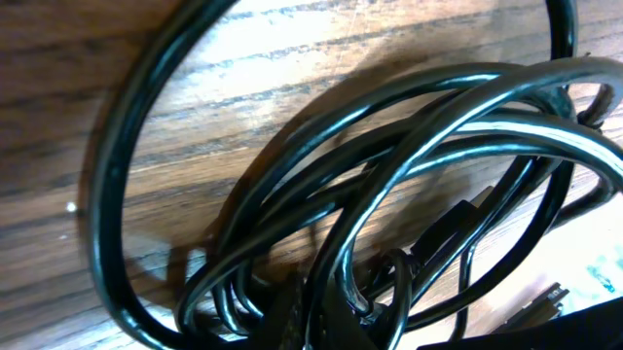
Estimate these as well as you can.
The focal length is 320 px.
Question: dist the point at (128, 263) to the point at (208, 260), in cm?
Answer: 1.6 centimetres.

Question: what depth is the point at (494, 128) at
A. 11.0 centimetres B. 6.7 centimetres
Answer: B.

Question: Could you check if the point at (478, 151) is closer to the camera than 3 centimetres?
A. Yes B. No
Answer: B.

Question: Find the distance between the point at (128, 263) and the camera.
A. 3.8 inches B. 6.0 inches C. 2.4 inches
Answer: C.

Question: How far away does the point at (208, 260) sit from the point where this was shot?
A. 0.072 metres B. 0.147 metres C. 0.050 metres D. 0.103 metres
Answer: A.

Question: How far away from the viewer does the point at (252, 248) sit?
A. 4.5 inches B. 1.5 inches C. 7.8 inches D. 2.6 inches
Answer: D.

